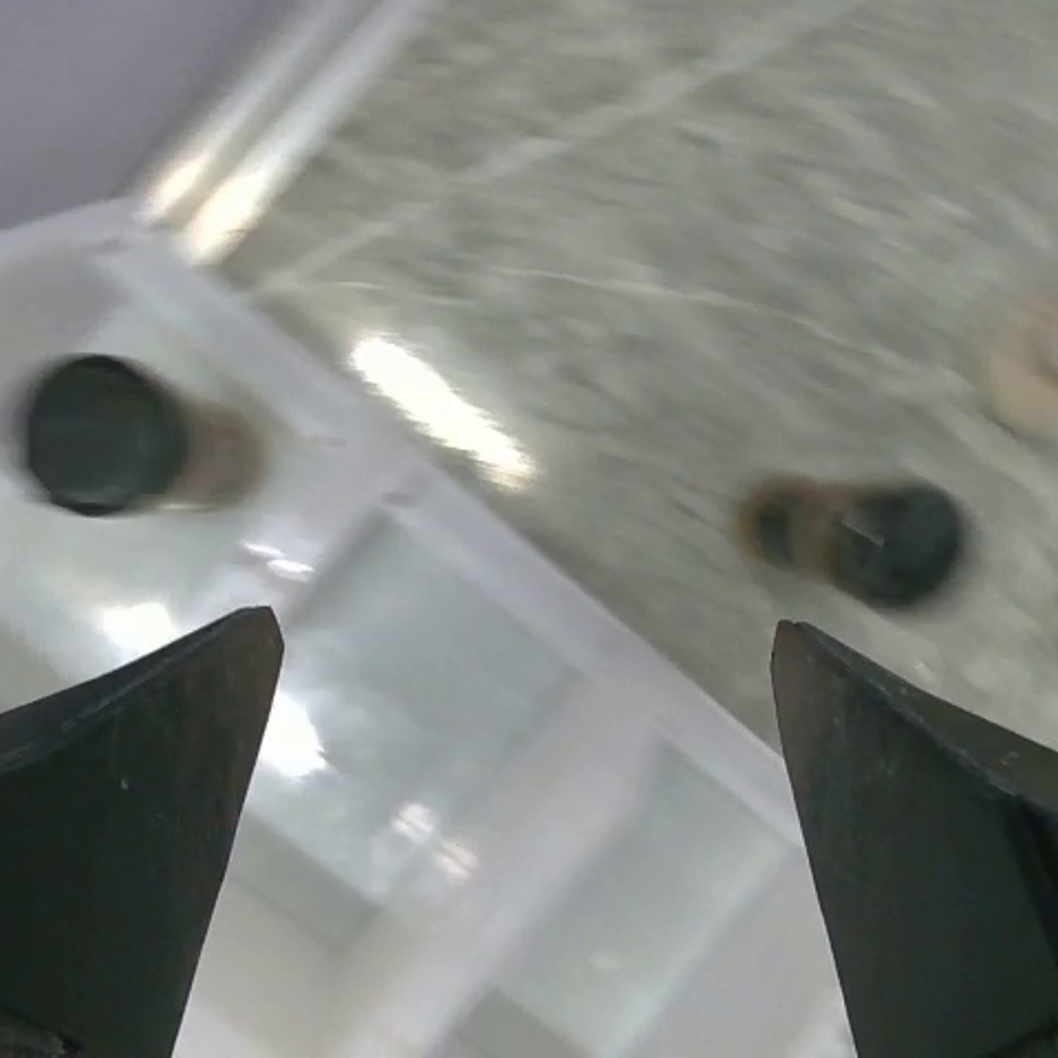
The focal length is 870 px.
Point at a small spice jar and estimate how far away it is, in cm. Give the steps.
Pixel: (113, 441)
Opposite edges: (132, 365), (143, 510)
Span in the image = √((143 - 132)² + (510 - 365)²) = 145 px
Physical span ≈ 3.6 cm
Depth = focal length · physical span / span in the image = 870 · 3.6 / 145 = 21.6 cm
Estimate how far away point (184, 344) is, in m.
0.31
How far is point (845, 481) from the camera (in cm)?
35.1
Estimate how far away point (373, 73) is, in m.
0.32
